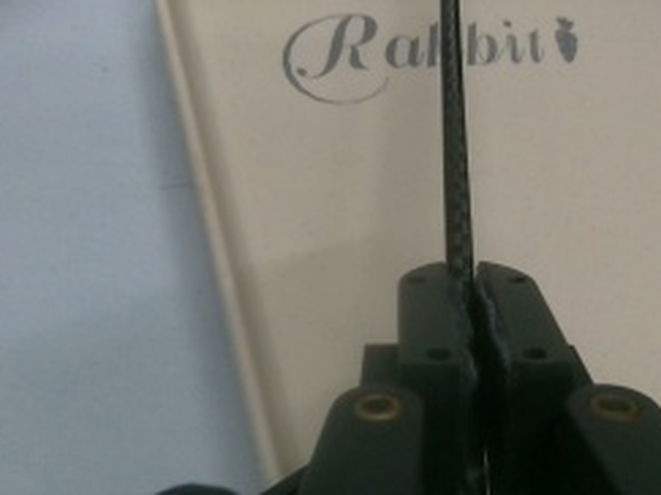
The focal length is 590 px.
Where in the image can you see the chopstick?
(455, 126)

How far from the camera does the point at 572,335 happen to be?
14.2cm

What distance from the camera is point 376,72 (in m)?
0.168

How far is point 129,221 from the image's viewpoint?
0.138 meters

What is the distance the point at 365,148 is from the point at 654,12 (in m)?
0.135

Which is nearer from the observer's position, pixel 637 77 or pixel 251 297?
pixel 251 297

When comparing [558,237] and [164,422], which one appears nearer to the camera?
[164,422]

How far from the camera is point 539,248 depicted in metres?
0.152

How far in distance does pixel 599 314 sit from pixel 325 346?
0.241 feet

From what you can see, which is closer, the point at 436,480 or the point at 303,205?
the point at 436,480

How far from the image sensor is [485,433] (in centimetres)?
8.1

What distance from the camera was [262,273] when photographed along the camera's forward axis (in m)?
0.135

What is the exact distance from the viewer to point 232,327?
0.397ft

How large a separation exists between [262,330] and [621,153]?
12.2 centimetres

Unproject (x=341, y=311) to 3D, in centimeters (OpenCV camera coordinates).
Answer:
(0.3, 1.5, 13.5)

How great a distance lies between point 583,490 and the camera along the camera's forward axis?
6.1 cm

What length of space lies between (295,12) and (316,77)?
0.90 inches

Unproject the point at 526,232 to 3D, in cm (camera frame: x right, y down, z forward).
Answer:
(5.3, -0.4, 15.4)
